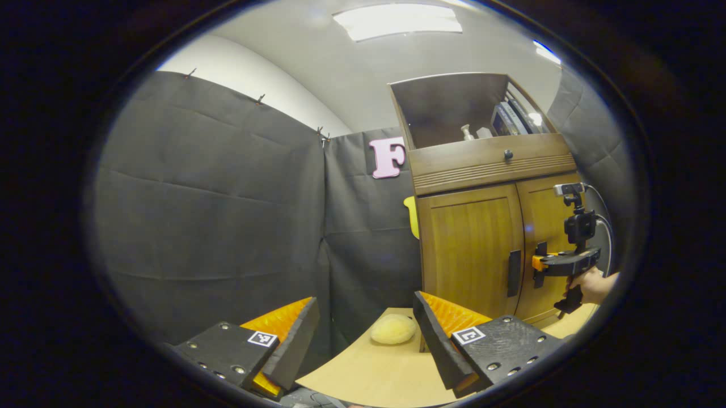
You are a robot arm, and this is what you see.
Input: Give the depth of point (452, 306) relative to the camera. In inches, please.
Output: 4 inches
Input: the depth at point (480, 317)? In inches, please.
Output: 3 inches
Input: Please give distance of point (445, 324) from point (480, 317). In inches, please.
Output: 1 inch
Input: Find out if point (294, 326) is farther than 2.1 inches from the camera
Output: yes
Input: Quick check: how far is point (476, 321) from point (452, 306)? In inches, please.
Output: 1 inch
